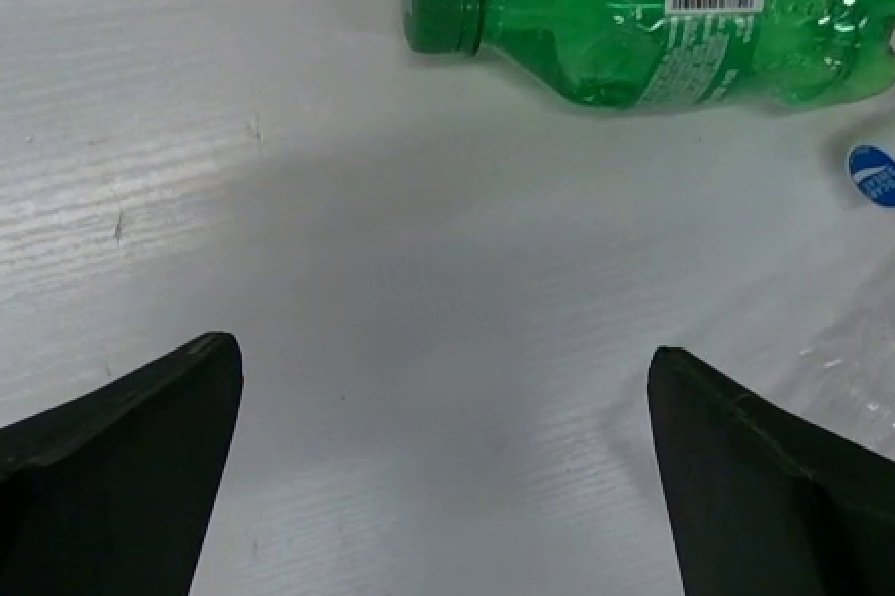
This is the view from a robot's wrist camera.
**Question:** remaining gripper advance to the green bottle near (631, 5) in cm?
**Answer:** about 11.2 cm

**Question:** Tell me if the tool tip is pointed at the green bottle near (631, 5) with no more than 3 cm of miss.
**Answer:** no

